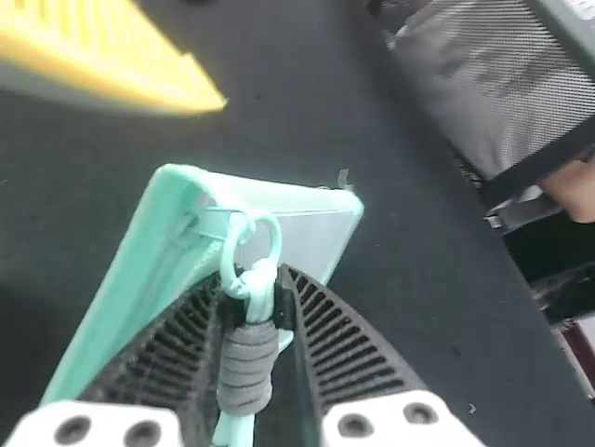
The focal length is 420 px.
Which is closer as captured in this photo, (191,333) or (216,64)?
(191,333)

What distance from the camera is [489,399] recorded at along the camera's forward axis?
365mm

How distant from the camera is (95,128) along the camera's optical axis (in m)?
0.321

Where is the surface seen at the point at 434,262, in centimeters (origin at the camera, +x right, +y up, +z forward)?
(13.9, -4.2, 40.8)

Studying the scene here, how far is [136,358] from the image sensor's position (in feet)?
0.263

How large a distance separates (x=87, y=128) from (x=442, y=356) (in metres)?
0.340

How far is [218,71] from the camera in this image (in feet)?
1.305

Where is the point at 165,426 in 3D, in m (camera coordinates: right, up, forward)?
(-0.020, -0.033, 0.067)

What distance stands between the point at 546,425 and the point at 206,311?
40.9 cm

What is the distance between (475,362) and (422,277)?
85mm

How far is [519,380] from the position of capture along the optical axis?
0.388 metres

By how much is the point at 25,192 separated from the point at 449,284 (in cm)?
35.8

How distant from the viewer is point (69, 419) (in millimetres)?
67

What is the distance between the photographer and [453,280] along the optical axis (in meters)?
0.408

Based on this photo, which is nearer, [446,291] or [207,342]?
[207,342]

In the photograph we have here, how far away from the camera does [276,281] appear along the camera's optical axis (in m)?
0.111

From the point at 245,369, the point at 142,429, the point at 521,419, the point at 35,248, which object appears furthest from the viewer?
the point at 521,419

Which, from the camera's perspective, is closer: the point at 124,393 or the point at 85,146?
the point at 124,393

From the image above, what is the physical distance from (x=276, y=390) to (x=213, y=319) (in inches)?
8.59

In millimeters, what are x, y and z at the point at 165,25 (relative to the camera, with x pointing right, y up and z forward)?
(-116, 179, 394)

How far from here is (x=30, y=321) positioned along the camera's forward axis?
249 millimetres

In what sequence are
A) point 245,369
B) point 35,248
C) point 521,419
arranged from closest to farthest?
point 245,369 → point 35,248 → point 521,419

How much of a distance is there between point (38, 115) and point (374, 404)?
322mm
